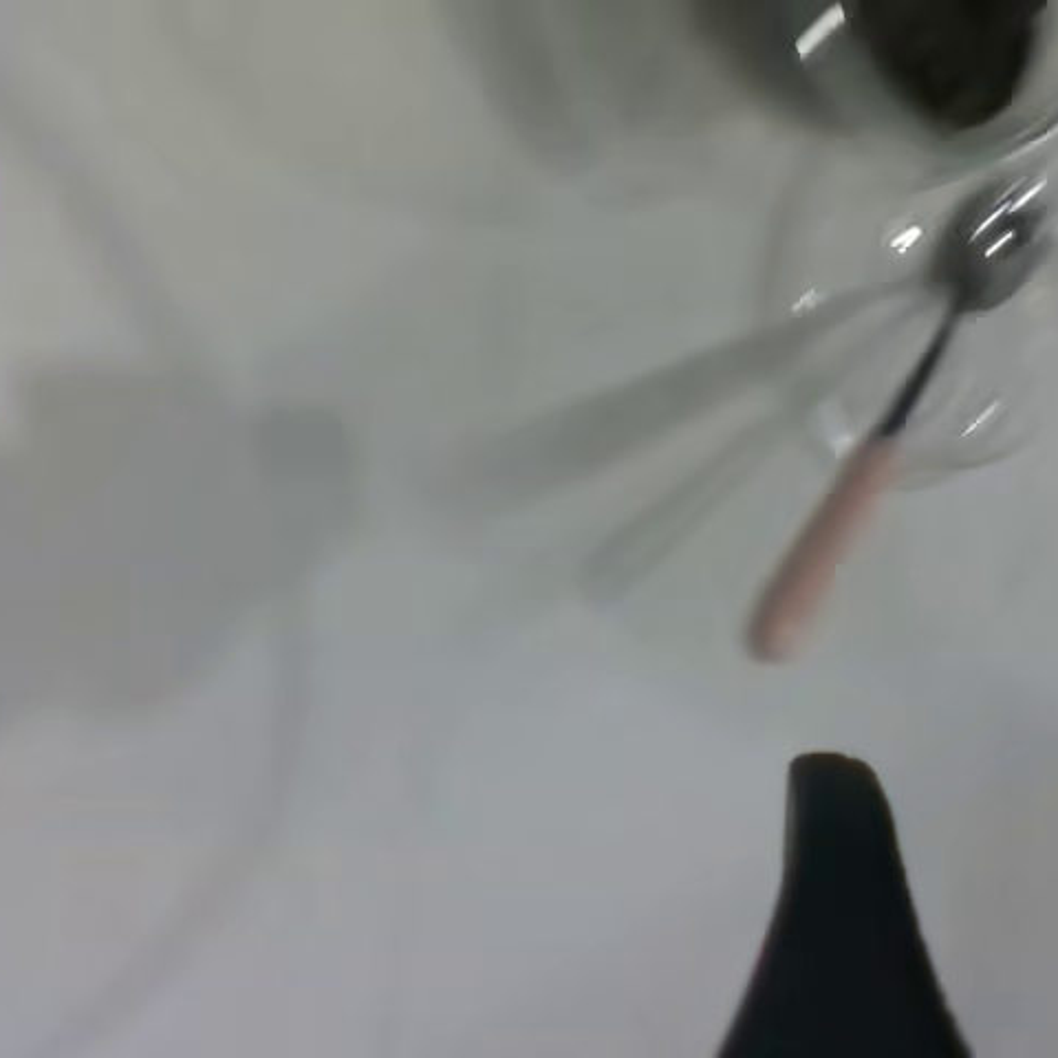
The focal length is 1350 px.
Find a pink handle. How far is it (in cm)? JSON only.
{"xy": [840, 512], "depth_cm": 33.6}
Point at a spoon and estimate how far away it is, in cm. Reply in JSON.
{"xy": [992, 247], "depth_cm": 35.0}
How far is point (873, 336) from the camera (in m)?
0.332
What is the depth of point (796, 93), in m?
0.301
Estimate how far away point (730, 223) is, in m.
0.298
